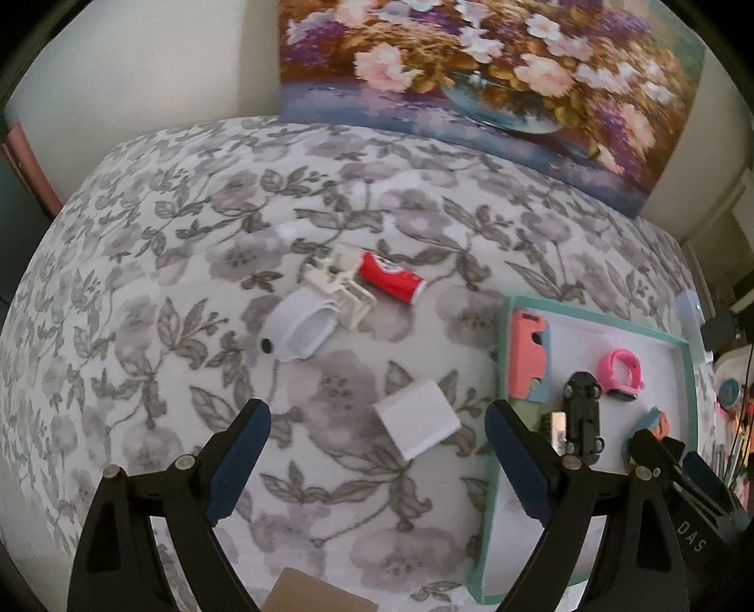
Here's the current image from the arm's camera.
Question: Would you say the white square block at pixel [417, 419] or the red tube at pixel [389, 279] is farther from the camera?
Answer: The red tube

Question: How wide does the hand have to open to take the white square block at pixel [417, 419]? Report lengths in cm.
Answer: ~4.3 centimeters

